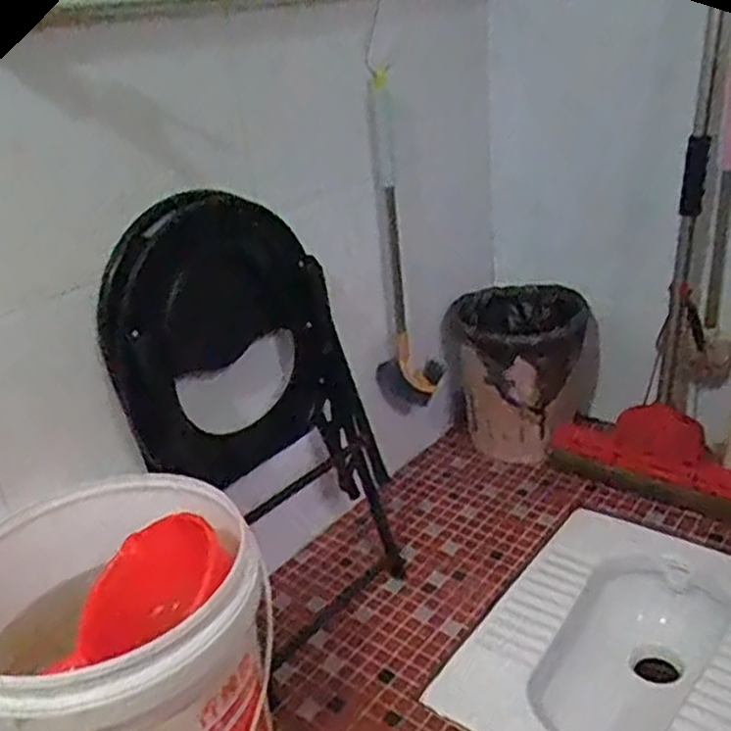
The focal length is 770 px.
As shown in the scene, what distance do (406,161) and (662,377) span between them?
54.6cm

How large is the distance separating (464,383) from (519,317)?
6.03 inches

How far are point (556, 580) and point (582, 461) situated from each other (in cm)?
23.6

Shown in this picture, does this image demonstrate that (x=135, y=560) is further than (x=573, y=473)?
No

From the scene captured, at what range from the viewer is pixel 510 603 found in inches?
45.27

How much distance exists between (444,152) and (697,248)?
0.502 meters

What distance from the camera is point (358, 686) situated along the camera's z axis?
1.048 meters

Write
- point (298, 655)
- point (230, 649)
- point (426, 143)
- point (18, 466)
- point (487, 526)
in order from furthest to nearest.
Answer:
point (426, 143), point (487, 526), point (298, 655), point (18, 466), point (230, 649)

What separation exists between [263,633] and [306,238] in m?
0.583

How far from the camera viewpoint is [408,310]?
1.276 meters

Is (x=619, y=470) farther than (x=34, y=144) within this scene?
Yes

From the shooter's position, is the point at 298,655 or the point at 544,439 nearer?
the point at 298,655

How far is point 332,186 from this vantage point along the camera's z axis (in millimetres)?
1121

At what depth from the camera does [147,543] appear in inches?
32.59

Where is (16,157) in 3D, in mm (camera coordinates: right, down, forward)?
(-360, -214, 794)

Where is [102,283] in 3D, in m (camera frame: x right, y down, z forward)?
(-0.299, -0.093, 0.878)

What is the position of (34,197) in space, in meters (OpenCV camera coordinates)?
(-0.350, -0.178, 0.816)

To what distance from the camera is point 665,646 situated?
3.908 ft

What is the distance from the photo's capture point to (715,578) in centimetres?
117.7

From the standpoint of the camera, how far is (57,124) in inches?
31.79

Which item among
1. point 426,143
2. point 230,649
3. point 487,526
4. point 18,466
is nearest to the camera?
point 230,649

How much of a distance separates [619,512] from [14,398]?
98.7cm

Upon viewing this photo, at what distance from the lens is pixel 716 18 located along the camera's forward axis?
84.9 centimetres
